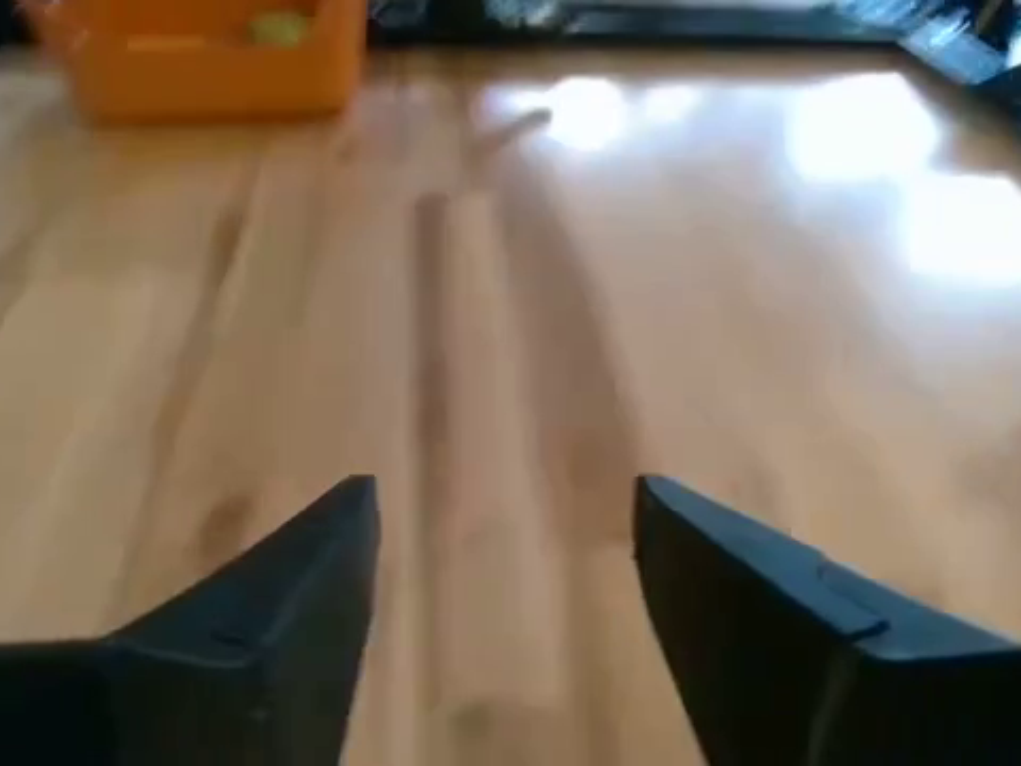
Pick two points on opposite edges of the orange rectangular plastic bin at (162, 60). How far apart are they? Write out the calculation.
True size ≈ 17.7 cm
Edges: (58, 60), (360, 60)
Size in pixels = 360 - 58 = 302 px
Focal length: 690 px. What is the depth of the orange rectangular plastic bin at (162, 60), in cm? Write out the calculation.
Distance from the camera = focal length × true size / size in pixels = 690 × 17.7 / 302 = 40.4 cm
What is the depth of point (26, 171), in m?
0.393
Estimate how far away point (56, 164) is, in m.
0.400
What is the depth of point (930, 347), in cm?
31.2
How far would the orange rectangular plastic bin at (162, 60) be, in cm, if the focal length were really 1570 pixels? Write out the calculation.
Distance from the camera = focal length × true size / size in pixels = 1570 × 17.7 / 302 = 92.0 cm
